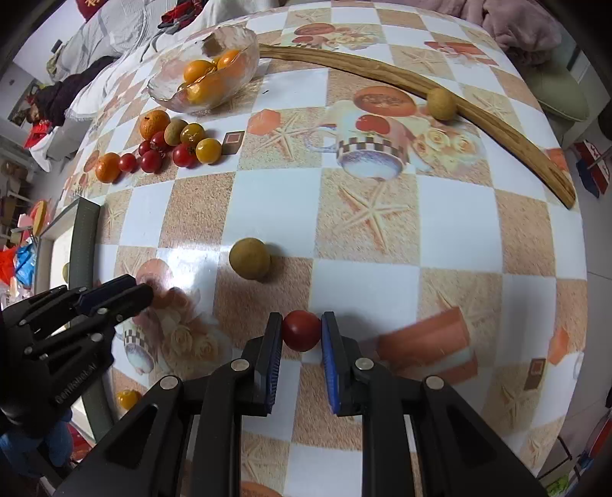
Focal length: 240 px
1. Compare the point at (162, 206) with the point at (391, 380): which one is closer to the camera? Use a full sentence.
Between the point at (162, 206) and the point at (391, 380), the one more in the foreground is the point at (391, 380).
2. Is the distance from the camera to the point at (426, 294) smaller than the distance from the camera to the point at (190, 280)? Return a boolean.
true
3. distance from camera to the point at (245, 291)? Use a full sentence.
The camera sees the point at (245, 291) at a depth of 14.9 cm.
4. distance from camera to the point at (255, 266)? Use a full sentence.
Seen from the camera, the point at (255, 266) lies at a depth of 13.2 cm.
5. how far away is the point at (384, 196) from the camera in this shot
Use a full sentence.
From where the picture was taken, the point at (384, 196) is about 14.0 cm away.
